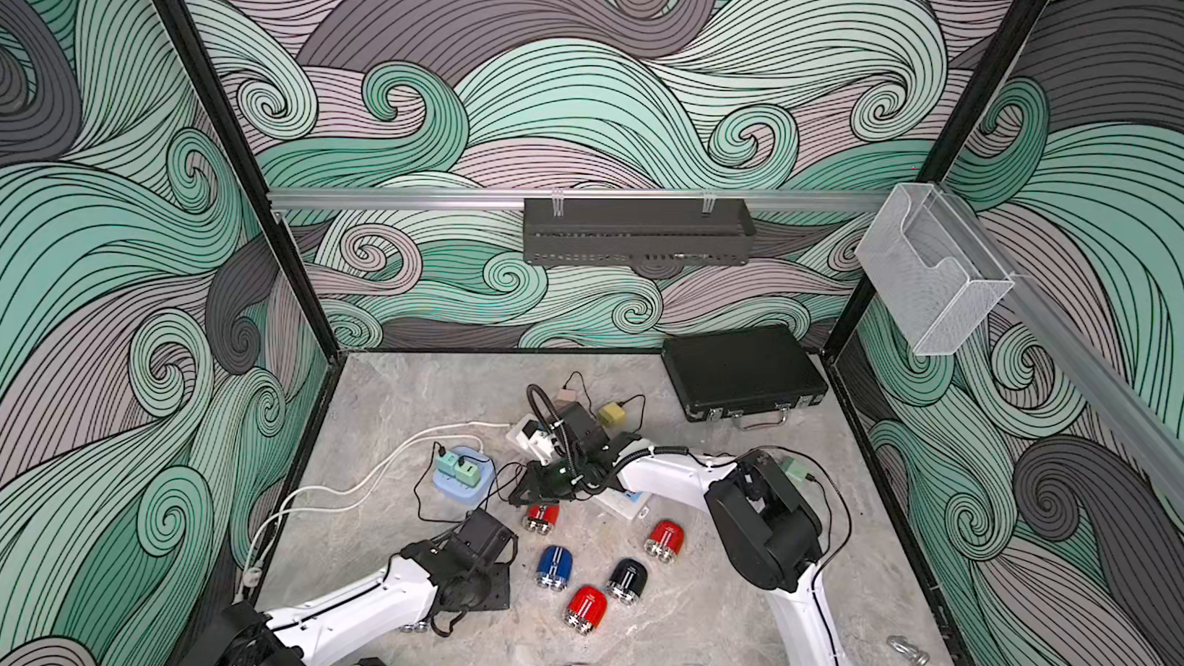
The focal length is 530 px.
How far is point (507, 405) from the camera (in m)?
1.139
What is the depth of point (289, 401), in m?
1.101
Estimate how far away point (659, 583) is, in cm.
88.6
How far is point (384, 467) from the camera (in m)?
1.026
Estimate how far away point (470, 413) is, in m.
1.126
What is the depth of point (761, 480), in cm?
60.0
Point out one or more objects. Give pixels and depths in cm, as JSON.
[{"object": "red shaver front", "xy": [587, 607], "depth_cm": 82.9}, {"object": "black shaver", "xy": [628, 582], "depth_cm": 85.5}]
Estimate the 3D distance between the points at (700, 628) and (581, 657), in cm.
19.7
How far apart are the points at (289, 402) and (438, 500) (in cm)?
40.1
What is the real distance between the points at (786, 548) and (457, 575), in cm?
36.9
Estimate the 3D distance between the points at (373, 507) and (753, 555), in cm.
69.9
